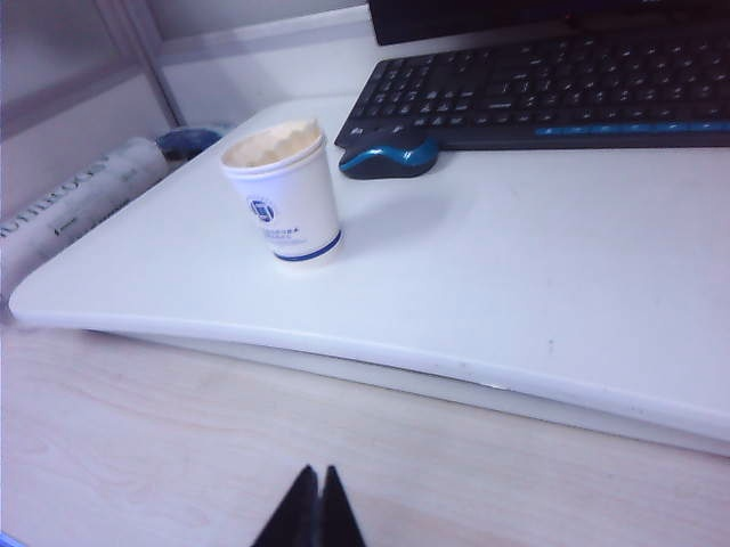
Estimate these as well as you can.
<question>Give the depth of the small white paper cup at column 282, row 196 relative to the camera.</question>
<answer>It's 345 mm away.</answer>
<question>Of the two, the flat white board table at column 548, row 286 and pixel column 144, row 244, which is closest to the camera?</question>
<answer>The flat white board table at column 548, row 286 is closer to the camera.</answer>
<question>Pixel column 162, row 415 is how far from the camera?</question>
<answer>It's roughly 392 mm from the lens.</answer>
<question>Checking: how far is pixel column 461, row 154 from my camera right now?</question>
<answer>Its depth is about 491 mm.</answer>
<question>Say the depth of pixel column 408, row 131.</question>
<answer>The depth is 474 mm.</answer>
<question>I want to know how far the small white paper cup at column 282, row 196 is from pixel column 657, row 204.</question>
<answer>roughly 256 mm</answer>
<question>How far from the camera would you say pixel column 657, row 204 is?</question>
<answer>358 mm from the camera.</answer>
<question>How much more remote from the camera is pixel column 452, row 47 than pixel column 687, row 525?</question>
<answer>Pixel column 452, row 47 is farther by 341 mm.</answer>
